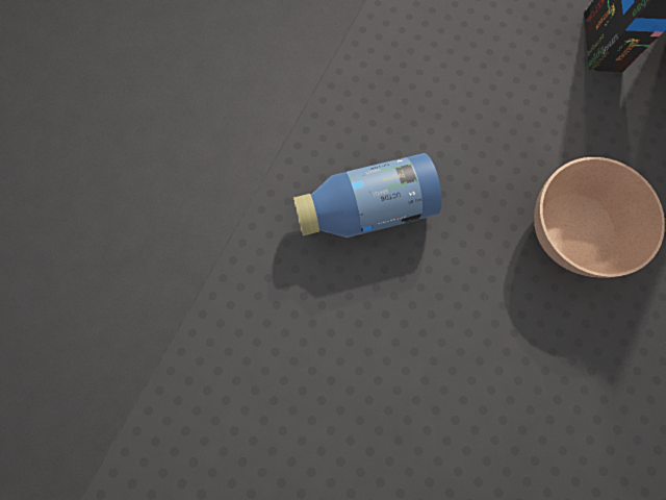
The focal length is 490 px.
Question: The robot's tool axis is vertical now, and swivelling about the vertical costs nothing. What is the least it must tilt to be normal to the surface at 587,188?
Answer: 59°

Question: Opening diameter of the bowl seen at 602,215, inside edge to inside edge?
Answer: 8.8 centimetres

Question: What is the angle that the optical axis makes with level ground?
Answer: 76°

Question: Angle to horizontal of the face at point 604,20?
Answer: 90°

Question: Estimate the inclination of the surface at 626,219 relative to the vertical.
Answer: 28°

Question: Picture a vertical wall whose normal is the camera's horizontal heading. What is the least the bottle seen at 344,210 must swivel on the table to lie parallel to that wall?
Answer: 15°

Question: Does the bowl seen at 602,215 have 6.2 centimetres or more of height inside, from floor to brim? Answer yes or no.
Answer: no

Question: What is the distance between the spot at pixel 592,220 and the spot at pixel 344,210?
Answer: 20.7 centimetres

